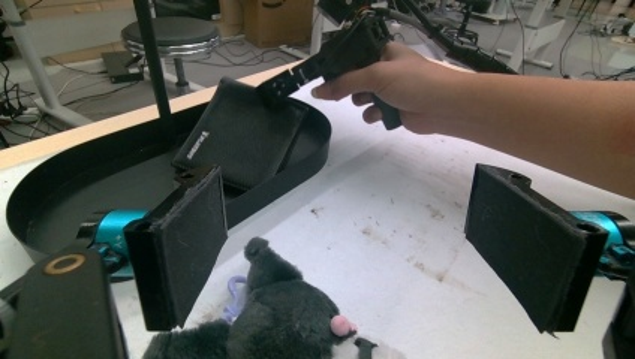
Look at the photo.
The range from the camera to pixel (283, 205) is 0.301 m.
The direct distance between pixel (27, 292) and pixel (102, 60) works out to 2.587 m.
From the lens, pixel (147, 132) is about 0.335 m away.
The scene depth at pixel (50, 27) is 1.356 m.
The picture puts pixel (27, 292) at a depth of 0.053 m.
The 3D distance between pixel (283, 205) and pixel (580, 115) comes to 0.254 m.
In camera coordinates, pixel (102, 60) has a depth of 2.106 m.
